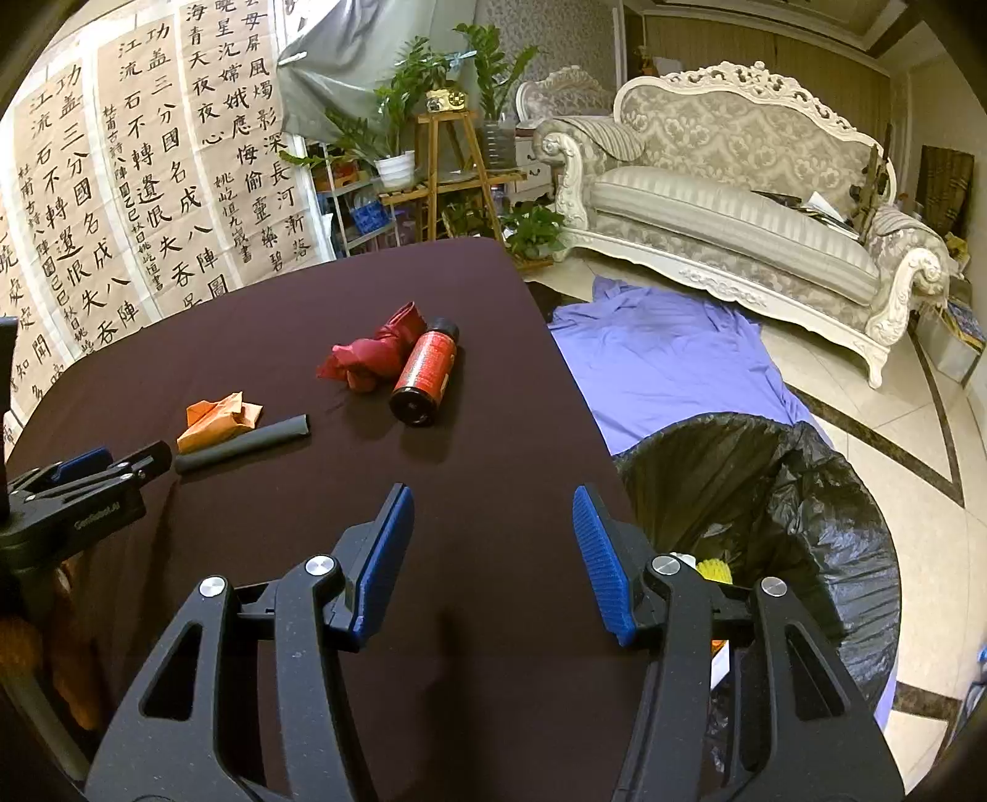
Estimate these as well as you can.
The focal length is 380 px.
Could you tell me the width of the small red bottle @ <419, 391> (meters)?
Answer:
around 0.023 m
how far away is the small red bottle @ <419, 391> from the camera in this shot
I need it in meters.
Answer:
around 0.175 m
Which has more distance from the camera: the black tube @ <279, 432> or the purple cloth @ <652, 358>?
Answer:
the purple cloth
